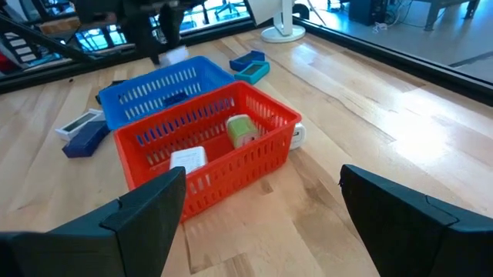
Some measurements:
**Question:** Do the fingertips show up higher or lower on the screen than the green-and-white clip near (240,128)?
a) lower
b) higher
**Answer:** a

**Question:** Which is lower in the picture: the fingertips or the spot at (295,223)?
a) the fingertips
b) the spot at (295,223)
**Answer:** b

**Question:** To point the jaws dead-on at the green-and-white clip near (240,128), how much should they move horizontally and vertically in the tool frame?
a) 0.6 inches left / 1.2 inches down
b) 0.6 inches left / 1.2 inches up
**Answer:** a

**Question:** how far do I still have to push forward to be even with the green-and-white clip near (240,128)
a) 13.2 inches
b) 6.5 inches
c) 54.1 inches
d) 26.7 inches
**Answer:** b

